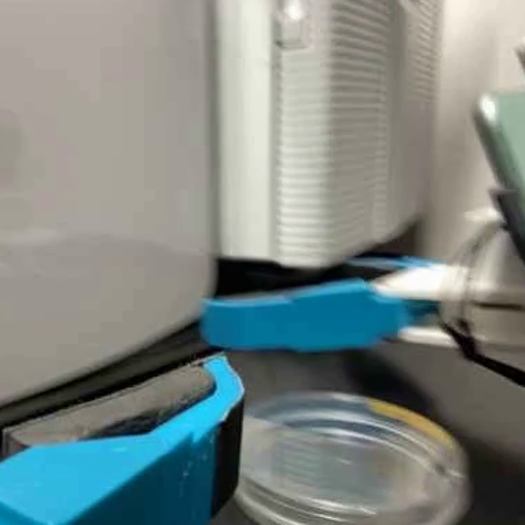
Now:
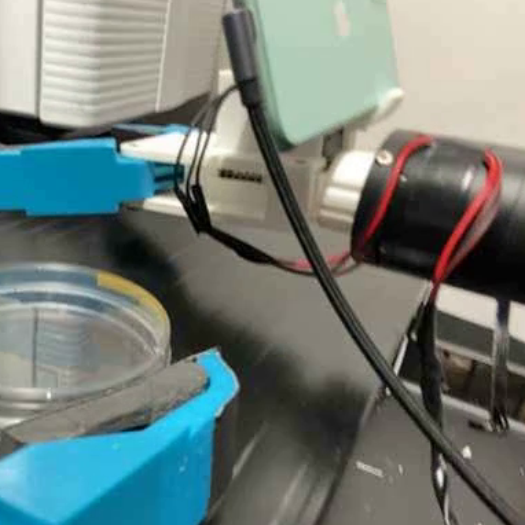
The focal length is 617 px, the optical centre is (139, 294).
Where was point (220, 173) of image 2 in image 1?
[482, 305]
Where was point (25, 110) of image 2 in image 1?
[264, 257]
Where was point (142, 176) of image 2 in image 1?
[397, 312]
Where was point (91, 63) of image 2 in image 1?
[322, 212]
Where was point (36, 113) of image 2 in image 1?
[274, 258]
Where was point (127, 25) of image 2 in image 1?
[351, 175]
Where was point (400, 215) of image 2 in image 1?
out of view
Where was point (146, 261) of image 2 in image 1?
[403, 390]
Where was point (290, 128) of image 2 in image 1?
out of view
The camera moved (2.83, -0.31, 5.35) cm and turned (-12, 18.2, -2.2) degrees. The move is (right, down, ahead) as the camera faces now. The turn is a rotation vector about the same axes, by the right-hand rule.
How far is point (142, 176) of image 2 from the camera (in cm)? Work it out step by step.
Match in image 1: (397, 312)
Lens distortion: small
Corrected for the turn = (397, 312) rotated by (12, -18.2, 2.2) degrees = (191, 190)
Shift in x = 191 - 142 = 49 px
Pixels from centre = 191 - 139 = 52 px
Depth = (focal length · move right - pixels from centre · move ahead) / shift = (617 · 2.83 - 52 · 5.35) / 49 = (1746.11 - 278.2) / 49 = 1467.91 / 49 = 30.0 cm
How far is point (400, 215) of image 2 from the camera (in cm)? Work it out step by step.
Match in image 1: out of view, so can't triangulate
Depth ≈ 24.2 cm
